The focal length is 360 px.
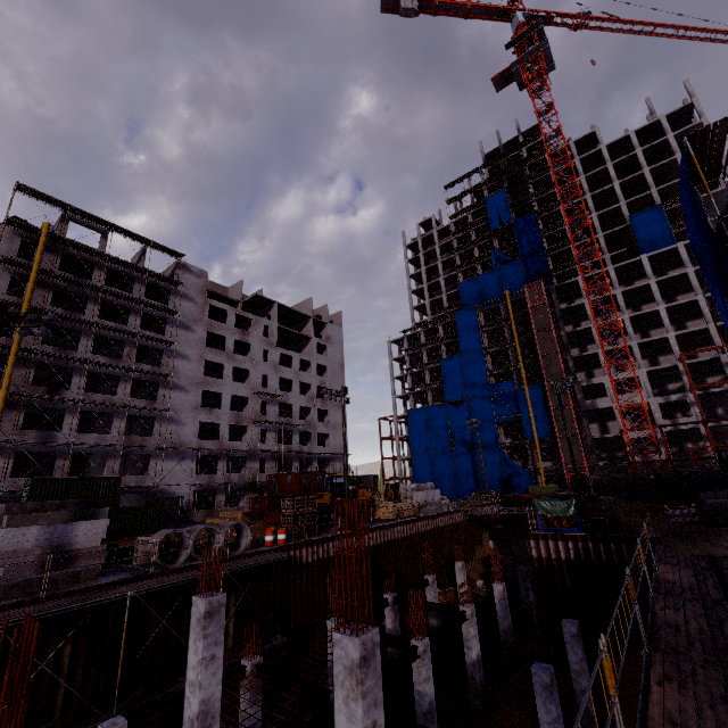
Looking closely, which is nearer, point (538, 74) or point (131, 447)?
point (131, 447)

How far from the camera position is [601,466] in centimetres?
4950

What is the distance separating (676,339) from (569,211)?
95.9 feet

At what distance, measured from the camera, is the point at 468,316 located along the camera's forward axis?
64562 mm

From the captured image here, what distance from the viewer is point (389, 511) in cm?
3312

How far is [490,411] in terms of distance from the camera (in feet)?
192

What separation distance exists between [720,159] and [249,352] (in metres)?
50.7

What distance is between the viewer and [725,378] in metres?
46.6

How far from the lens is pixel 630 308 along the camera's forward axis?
179ft

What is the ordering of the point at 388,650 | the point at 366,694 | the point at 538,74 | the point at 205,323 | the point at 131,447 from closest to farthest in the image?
the point at 366,694 → the point at 388,650 → the point at 131,447 → the point at 205,323 → the point at 538,74

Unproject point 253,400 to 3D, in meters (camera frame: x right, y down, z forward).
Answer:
(-15.62, 5.21, 51.28)

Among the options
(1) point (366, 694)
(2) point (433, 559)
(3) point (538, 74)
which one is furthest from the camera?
(3) point (538, 74)

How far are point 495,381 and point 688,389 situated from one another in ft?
85.3

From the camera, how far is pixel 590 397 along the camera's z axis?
55406 mm

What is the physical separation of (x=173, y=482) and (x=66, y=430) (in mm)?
11567

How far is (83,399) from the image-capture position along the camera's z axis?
113 ft

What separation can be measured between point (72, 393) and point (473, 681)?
4003 centimetres

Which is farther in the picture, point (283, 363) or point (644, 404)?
point (283, 363)

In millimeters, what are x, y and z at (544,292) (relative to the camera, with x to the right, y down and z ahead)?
(27784, -10956, 56094)

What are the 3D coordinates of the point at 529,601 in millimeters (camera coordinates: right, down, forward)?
(11879, 17022, 26125)

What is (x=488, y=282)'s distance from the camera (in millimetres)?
67812

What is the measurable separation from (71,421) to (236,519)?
18.5m

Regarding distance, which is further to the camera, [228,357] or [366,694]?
[228,357]
